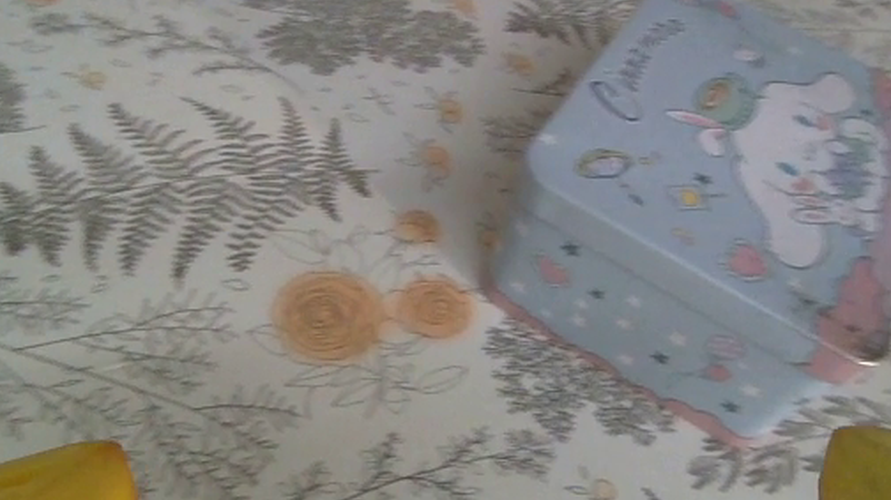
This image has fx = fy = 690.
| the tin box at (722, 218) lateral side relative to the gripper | right |
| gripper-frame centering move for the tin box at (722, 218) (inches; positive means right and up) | [3.3, -1.1] |
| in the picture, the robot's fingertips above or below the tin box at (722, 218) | below |
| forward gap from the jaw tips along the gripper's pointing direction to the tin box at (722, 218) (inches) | 5.4 |
